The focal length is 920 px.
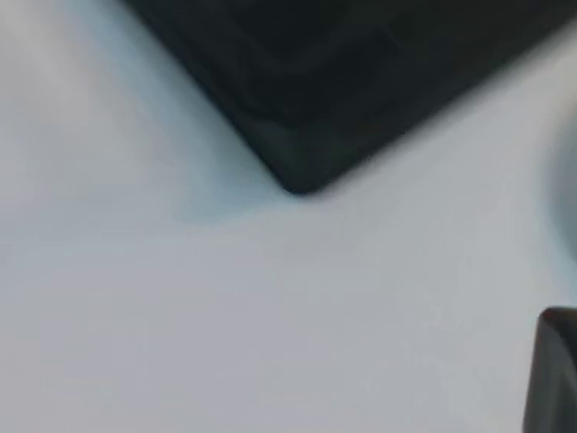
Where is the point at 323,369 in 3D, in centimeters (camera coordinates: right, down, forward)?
(1.5, 6.5, 39.6)

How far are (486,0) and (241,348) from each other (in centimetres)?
20.8

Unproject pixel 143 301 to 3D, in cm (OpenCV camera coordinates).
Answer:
(-6.8, 4.0, 43.4)

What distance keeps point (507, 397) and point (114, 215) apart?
0.213m

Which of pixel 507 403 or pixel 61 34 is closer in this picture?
pixel 507 403

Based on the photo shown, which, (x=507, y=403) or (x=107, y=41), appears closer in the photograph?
(x=507, y=403)

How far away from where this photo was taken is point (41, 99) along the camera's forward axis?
532 millimetres

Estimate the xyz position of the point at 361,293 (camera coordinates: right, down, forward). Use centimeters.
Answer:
(3.2, 3.4, 41.3)

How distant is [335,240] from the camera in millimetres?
433

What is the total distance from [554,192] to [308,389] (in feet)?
0.458

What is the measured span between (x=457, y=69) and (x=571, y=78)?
0.054 meters

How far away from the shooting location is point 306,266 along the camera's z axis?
0.429 meters

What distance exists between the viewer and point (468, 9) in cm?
45.6

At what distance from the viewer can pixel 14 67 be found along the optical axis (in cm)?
55.4

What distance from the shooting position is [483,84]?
0.461m

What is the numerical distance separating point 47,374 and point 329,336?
12.9 cm

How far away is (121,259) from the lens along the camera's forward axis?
452 mm

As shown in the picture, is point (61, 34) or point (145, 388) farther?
point (61, 34)

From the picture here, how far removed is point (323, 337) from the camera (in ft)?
1.327

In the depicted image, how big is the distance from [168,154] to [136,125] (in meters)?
0.031

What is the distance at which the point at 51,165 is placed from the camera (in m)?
0.499
